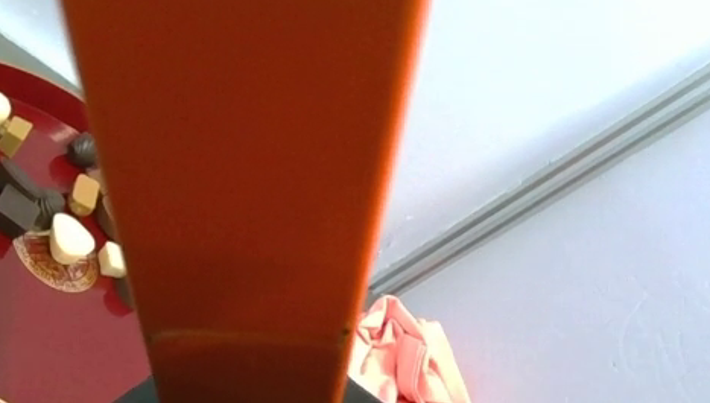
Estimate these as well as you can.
Q: Which has the larger depth value, the spot at 453,55 or the spot at 79,291?
A: The spot at 453,55
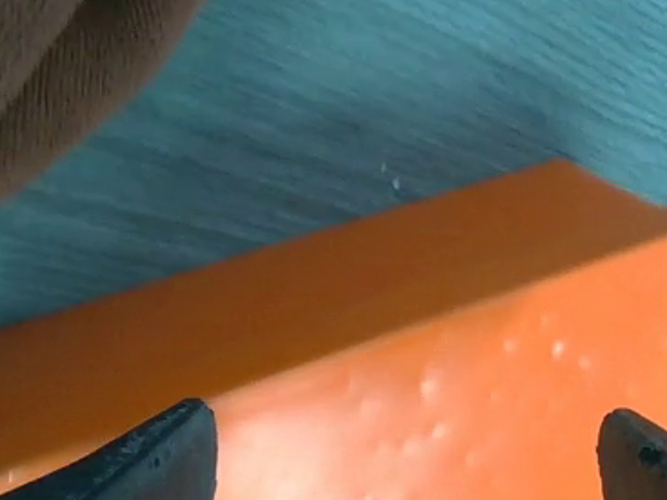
Q: Which has the larger depth value, the spot at 655,133 or the spot at 291,255?
A: The spot at 655,133
